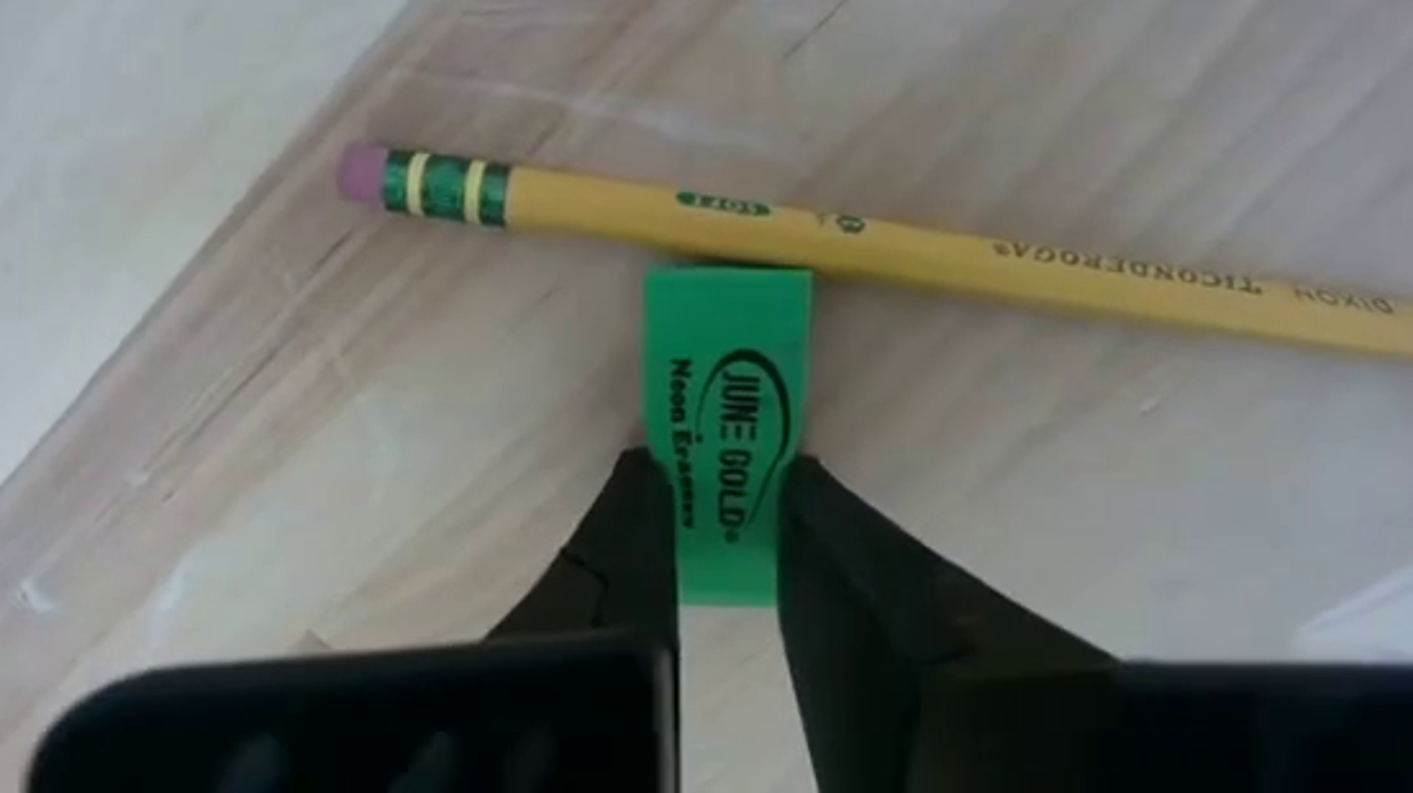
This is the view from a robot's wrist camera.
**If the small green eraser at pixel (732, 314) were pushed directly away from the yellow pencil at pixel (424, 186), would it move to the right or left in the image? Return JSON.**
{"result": "right"}

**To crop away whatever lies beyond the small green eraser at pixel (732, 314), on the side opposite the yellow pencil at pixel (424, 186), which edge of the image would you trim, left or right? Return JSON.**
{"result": "right"}

